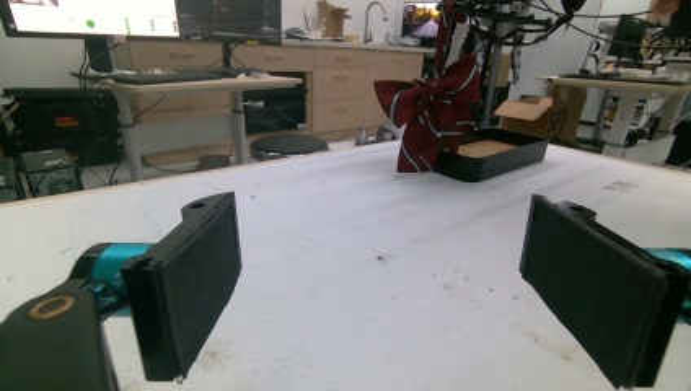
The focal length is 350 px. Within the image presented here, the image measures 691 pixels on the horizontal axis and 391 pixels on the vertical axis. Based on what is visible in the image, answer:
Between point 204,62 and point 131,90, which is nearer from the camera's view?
point 131,90

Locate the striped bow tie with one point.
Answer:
[432, 105]

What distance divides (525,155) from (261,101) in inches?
96.85

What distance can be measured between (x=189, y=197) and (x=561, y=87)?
230.7cm

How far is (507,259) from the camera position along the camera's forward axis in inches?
9.95

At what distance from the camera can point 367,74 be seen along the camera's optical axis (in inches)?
123.02

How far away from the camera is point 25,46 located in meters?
2.152

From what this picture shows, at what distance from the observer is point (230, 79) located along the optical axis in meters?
1.570

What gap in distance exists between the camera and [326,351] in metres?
0.169

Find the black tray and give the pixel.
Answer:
(489,153)

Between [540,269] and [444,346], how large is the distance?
9.9cm

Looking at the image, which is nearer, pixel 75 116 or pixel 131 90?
pixel 131 90

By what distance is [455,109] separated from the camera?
0.411 metres

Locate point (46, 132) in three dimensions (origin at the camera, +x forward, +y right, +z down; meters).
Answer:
(2.093, -1.781, -0.366)

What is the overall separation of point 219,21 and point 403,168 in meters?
1.631

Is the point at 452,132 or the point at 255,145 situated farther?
the point at 255,145

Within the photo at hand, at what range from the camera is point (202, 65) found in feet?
7.446

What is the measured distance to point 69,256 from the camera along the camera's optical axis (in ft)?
0.770

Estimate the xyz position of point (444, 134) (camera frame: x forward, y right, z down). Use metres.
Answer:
(0.418, 0.118, -0.071)
